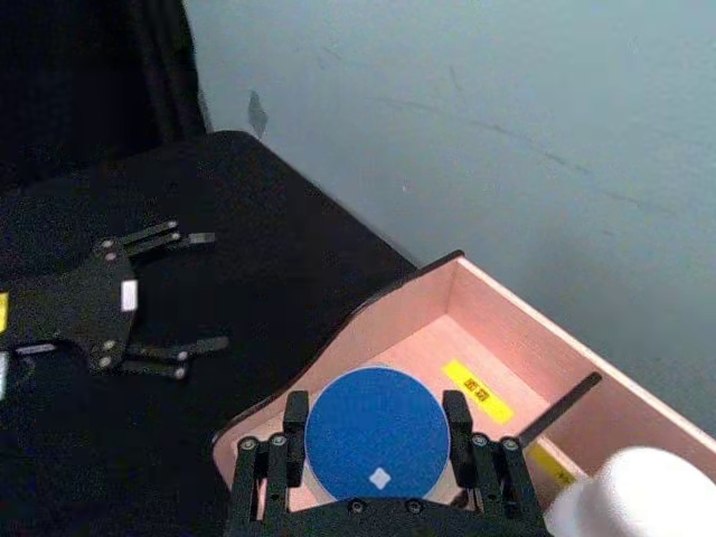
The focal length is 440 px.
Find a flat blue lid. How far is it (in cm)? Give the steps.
Pixel: (378, 431)
Opposite edges: (305, 435), (448, 429)
Size in the image = sqrt((448 - 305)**2 + (435 - 429)**2) = 143 px
Real size ~ 4.7 cm
Distance = focal length * real size / size in the image = 440 * 4.7 / 143 = 14.5 cm
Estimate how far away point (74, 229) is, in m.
0.542
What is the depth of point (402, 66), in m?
0.387
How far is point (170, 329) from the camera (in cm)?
42.3
